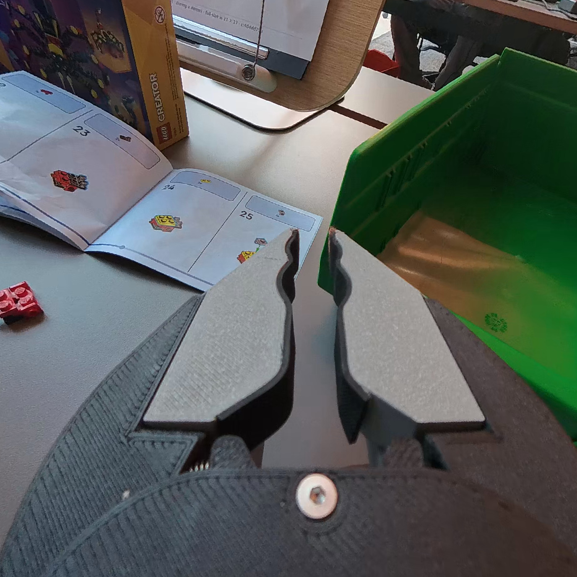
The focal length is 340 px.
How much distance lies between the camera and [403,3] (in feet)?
4.183

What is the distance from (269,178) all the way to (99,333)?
17.8cm

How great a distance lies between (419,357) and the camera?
0.076 metres

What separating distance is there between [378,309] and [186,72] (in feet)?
1.440

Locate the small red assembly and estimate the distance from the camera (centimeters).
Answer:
[12, 299], 19.3 centimeters

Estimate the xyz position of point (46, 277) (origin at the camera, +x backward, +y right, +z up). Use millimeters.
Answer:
(-213, -141, 9)

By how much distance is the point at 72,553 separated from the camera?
49mm

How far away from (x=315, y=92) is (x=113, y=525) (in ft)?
0.942

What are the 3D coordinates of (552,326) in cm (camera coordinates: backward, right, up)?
(-21.9, 18.1, -2.5)

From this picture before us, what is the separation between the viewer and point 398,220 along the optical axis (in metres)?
0.245

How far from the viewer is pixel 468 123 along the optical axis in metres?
0.278

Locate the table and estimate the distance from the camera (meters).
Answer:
[43,428], 0.165 meters

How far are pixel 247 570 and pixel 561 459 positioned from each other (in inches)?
2.12

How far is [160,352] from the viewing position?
0.268ft

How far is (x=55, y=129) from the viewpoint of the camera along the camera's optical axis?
24.3cm

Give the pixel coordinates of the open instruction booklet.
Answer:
(56, 166)

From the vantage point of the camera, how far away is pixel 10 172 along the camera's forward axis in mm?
221
